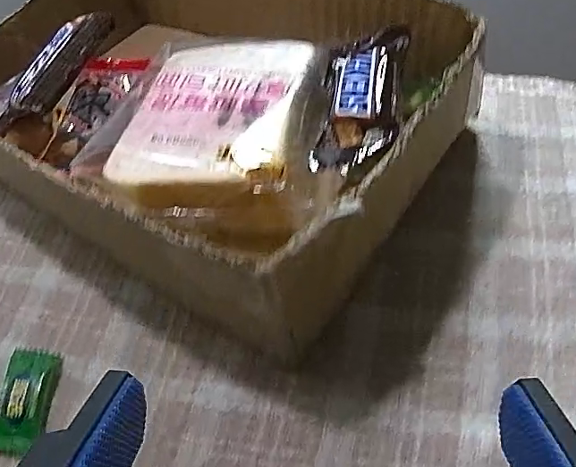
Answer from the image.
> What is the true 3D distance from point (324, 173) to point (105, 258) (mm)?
Best guess: 105 mm.
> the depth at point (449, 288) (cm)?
That's 20.7 cm.
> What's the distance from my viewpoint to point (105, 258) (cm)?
It's about 23.9 cm away.
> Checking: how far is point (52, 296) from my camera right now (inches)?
9.0 in, roughly.
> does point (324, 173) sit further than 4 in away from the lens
Yep.
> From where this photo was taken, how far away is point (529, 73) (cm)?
Approximately 71.6 cm.
